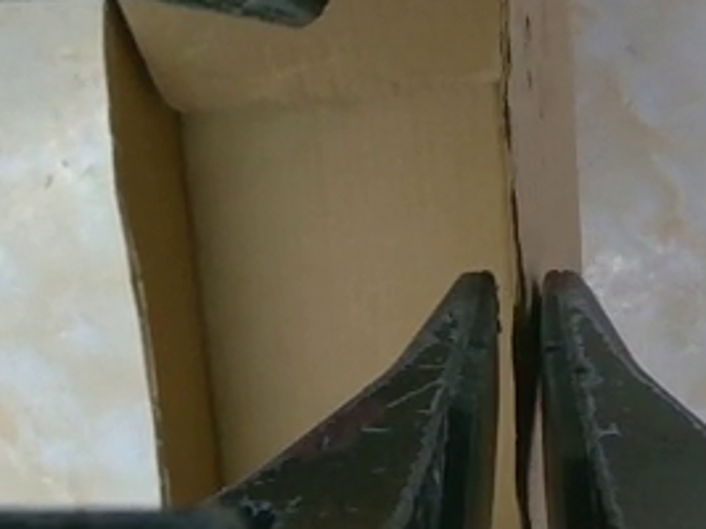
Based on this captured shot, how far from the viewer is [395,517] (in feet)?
0.24

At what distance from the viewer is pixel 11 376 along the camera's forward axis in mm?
346

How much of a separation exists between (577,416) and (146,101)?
0.724 ft

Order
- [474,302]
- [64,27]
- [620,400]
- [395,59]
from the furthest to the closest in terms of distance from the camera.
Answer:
[64,27] > [395,59] > [474,302] > [620,400]

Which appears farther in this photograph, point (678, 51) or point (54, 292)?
point (54, 292)

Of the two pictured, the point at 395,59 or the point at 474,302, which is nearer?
the point at 474,302

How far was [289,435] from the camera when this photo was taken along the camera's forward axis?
1.116 feet

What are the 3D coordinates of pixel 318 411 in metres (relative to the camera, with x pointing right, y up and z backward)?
(-0.008, -0.041, -0.338)

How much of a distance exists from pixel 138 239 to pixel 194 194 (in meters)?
0.03

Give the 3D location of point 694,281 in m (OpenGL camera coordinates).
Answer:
(0.098, -0.005, -0.322)

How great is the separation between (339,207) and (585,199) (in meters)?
0.07

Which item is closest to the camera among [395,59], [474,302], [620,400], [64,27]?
[620,400]

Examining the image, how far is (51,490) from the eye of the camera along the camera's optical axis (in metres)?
0.35

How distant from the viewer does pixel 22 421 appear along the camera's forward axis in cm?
34.9

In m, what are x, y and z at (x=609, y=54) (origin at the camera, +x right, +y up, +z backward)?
(0.071, 0.058, -0.308)

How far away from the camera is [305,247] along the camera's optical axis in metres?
0.33

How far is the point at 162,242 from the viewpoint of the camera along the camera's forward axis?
30.8 centimetres

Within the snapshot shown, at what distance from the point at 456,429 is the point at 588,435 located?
12 millimetres

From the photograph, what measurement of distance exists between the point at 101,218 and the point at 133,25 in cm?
7.5

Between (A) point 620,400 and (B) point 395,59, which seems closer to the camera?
(A) point 620,400

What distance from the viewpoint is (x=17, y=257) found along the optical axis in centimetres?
33.7

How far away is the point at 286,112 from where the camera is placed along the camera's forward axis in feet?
1.03

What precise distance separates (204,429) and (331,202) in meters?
0.07
